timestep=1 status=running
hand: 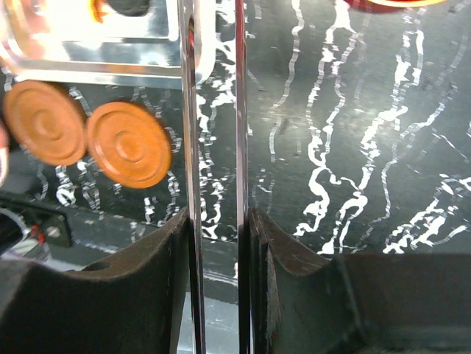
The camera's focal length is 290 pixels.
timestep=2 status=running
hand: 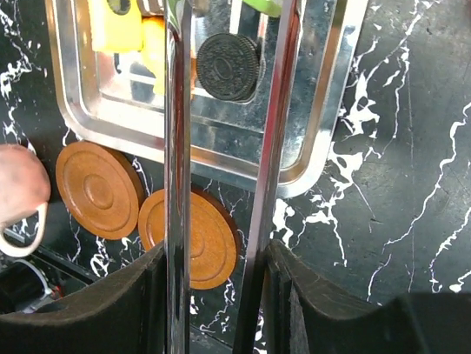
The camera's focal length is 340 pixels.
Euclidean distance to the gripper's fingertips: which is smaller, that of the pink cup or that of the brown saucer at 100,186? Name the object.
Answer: the brown saucer
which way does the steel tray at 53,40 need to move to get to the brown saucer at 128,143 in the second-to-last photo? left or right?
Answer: right
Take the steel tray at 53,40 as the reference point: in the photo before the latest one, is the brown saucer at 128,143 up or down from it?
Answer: down
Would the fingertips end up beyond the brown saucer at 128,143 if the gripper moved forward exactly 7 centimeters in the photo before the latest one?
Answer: no
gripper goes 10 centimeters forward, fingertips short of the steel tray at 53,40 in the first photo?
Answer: yes
